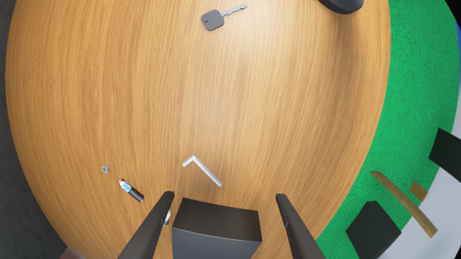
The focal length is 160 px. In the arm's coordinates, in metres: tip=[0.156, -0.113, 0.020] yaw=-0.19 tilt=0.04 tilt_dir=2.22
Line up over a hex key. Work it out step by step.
Hex key: at (203, 167)
Where the gripper would land: (228, 146)
Gap right in the picture: about -0.032 m
Gap up in the picture: about -0.028 m
Picture right, in the arm's axes = (cos(yaw), sin(yaw)) = (cos(-0.19), sin(-0.19)) = (0.982, -0.189)
Picture up, in the arm's axes = (-sin(yaw), cos(yaw)) = (0.189, 0.982)
Move = gap right * picture right + gap up * picture up = -0.032 * (0.982, -0.189) + (-0.028) * (0.189, 0.982) = (-0.037, -0.021) m
New position = tip + move = (0.156, -0.113) + (-0.037, -0.021) = (0.119, -0.134) m
Length of the move = sqrt((-0.037)^2 + (-0.021)^2) = 0.043 m
Lined up already (within 0.02 m)? 0.043 >= 0.02, so no
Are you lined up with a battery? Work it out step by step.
Battery: at (131, 190)
Where the gripper would land: (228, 146)
Gap right in the picture: about -0.158 m
Gap up in the picture: about -0.081 m
Picture right, in the arm's axes = (cos(yaw), sin(yaw)) = (cos(-0.19), sin(-0.19)) = (0.982, -0.189)
Picture up, in the arm's axes = (-sin(yaw), cos(yaw)) = (0.189, 0.982)
Move = gap right * picture right + gap up * picture up = -0.158 * (0.982, -0.189) + (-0.081) * (0.189, 0.982) = (-0.170, -0.050) m
New position = tip + move = (0.156, -0.113) + (-0.170, -0.050) = (-0.014, -0.163) m
Length of the move = sqrt((-0.170)^2 + (-0.050)^2) = 0.177 m
Lined up (within 0.02 m)? 0.177 >= 0.02, so no
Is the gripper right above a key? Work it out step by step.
Key: at (217, 17)
Where the gripper would land: (228, 146)
Gap right in the picture: about -0.014 m
Gap up in the picture: about 0.158 m
Picture right, in the arm's axes = (cos(yaw), sin(yaw)) = (cos(-0.19), sin(-0.19)) = (0.982, -0.189)
Picture up, in the arm's axes = (-sin(yaw), cos(yaw)) = (0.189, 0.982)
Move = gap right * picture right + gap up * picture up = -0.014 * (0.982, -0.189) + 0.158 * (0.189, 0.982) = (0.016, 0.158) m
New position = tip + move = (0.156, -0.113) + (0.016, 0.158) = (0.172, 0.045) m
Length of the move = sqrt(0.016^2 + 0.158^2) = 0.159 m
Lined up (within 0.02 m)? 0.159 >= 0.02, so no
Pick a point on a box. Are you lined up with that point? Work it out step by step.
Box: at (214, 236)
Where the gripper would land: (228, 146)
Gap right in the picture: about -0.013 m
Gap up in the picture: about -0.099 m
Picture right, in the arm's axes = (cos(yaw), sin(yaw)) = (cos(-0.19), sin(-0.19)) = (0.982, -0.189)
Picture up, in the arm's axes = (-sin(yaw), cos(yaw)) = (0.189, 0.982)
Move = gap right * picture right + gap up * picture up = -0.013 * (0.982, -0.189) + (-0.099) * (0.189, 0.982) = (-0.031, -0.095) m
New position = tip + move = (0.156, -0.113) + (-0.031, -0.095) = (0.125, -0.208) m
Length of the move = sqrt((-0.031)^2 + (-0.095)^2) = 0.100 m
Lined up (within 0.02 m)? 0.100 >= 0.02, so no
